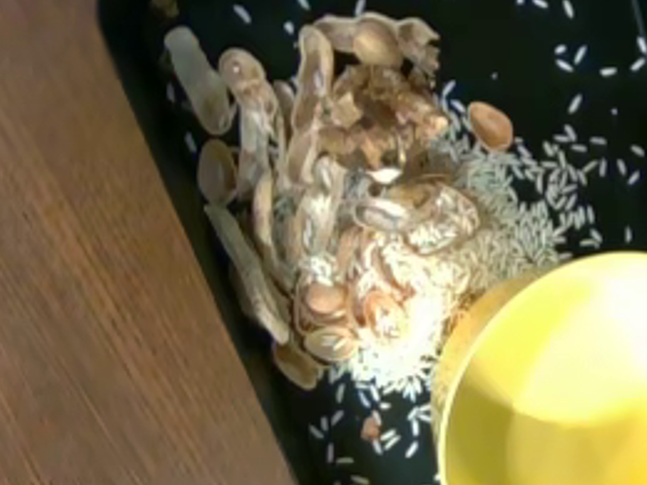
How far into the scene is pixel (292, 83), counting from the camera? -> 10.4 in
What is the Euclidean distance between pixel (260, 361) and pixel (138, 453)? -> 2.0 in
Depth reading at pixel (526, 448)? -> 11.5 in
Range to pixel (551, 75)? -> 11.1 in
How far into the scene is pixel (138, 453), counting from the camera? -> 11.0 in
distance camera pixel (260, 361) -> 10.7 in
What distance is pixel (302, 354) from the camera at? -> 10.9 in
